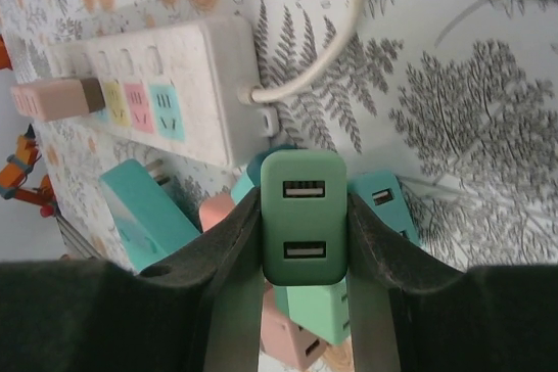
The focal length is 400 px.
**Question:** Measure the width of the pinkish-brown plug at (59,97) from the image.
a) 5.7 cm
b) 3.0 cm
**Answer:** b)

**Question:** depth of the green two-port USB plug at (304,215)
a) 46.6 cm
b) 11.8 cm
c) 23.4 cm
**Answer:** b)

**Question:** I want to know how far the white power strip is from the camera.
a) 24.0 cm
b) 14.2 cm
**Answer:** a)

